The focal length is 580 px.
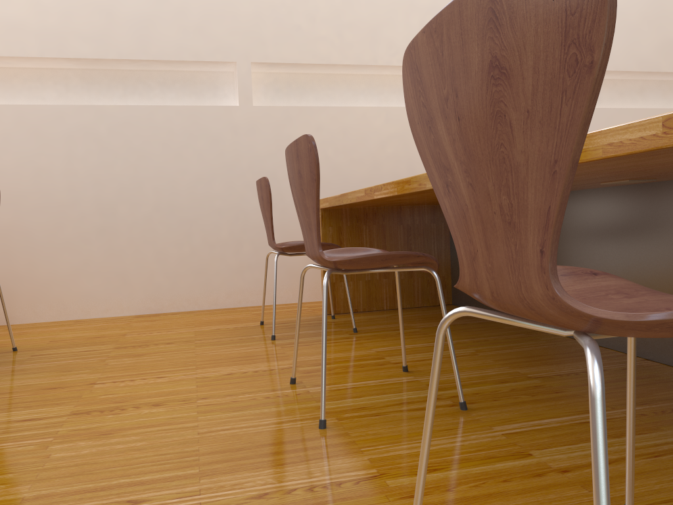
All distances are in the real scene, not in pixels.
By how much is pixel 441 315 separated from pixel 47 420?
187 cm

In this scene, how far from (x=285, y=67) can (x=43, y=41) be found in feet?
4.49

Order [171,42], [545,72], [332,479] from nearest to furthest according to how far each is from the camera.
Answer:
[545,72] → [332,479] → [171,42]

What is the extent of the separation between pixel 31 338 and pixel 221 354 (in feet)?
3.74

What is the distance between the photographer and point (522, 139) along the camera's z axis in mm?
508

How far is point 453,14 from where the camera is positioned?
22.6 inches

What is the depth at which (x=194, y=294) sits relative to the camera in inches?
136

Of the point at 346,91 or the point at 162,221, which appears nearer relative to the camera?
the point at 162,221

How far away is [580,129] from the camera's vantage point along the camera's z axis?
0.45 m

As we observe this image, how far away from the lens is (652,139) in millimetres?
845

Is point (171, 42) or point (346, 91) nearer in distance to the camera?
point (171, 42)

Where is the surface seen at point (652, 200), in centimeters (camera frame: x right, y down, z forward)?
(97, -16, 179)

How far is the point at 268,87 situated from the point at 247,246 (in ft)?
3.45

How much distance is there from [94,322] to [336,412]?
84.7 inches

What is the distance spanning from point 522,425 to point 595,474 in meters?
0.92

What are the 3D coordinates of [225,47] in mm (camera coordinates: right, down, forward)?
(-657, -1218, 3456)

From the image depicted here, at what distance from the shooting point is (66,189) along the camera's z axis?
3273 millimetres

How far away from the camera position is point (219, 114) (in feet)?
11.4

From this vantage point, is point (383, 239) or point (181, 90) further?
point (181, 90)

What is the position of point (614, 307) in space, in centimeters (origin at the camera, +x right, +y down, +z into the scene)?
(31, 6, 66)

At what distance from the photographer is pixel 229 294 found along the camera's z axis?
351cm

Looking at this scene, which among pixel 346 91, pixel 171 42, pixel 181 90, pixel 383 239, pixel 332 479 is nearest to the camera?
pixel 332 479

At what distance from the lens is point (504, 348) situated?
209cm
